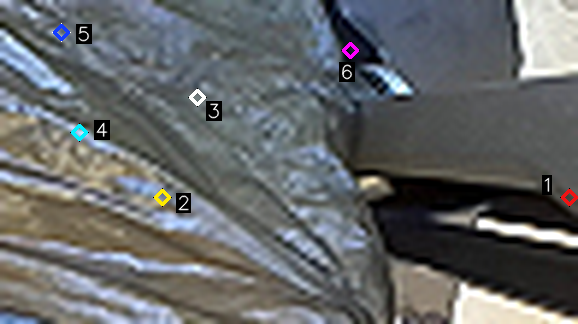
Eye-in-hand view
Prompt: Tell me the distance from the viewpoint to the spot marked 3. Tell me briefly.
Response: About 5.5 inches.

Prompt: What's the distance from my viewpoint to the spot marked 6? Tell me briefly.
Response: Somewhere near 19.6 inches.

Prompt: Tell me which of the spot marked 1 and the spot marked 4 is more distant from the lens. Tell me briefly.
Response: Probably the spot marked 1.

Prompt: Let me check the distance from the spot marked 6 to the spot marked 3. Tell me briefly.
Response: 14.8 inches or so.

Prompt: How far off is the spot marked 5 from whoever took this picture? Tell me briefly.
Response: Approximately 5.1 inches.

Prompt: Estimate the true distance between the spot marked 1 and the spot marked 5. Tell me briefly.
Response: That's roughly 6.2 inches.

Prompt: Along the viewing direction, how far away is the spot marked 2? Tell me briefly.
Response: It's 4.7 inches away.

